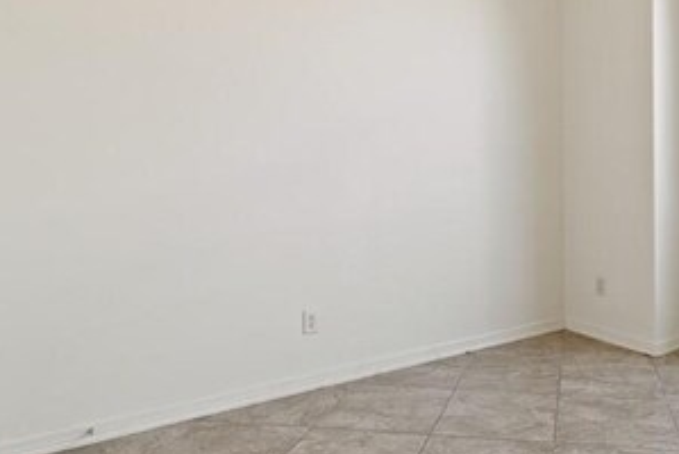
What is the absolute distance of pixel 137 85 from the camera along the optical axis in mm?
3343

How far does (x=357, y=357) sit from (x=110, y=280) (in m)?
1.42

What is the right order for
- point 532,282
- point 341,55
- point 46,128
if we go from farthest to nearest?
point 532,282
point 341,55
point 46,128

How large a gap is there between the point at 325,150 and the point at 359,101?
37cm

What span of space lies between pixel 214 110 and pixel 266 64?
1.22 feet

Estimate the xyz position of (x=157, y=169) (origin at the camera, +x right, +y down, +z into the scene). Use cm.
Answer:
(-83, -30, 343)

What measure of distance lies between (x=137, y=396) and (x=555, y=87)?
127 inches

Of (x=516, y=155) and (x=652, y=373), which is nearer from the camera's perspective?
(x=652, y=373)

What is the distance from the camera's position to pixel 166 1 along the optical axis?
11.0 ft

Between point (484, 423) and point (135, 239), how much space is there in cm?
188

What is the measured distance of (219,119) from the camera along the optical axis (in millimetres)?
3532

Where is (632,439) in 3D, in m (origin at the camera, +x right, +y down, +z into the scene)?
(1.33, 0.97, 2.91)

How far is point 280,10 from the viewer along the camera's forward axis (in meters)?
3.62

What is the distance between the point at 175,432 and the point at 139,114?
1504 mm

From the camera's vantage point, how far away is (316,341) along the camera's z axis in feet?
12.9

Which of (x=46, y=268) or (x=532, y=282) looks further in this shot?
(x=532, y=282)

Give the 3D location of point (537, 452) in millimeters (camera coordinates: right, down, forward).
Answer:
(875, 985, 2895)

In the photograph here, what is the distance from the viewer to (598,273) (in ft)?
14.6

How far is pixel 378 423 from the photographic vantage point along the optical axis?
338 cm

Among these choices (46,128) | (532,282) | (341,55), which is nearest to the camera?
(46,128)

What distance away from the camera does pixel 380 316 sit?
13.4 ft

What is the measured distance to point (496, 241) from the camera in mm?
4461

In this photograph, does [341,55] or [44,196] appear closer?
[44,196]
